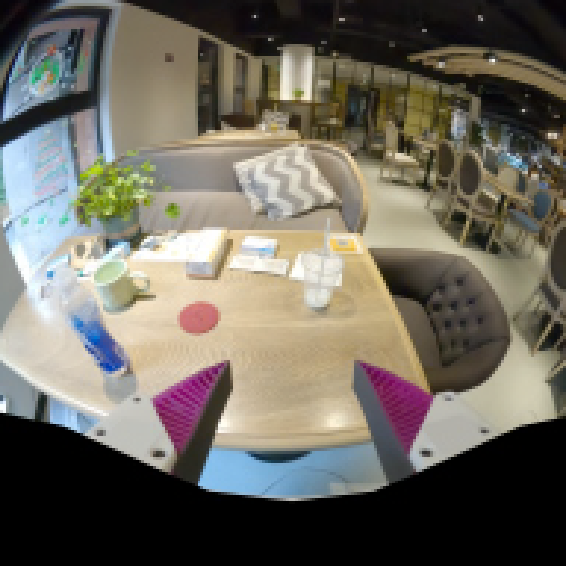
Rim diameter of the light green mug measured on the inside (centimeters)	8.9
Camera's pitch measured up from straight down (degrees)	49
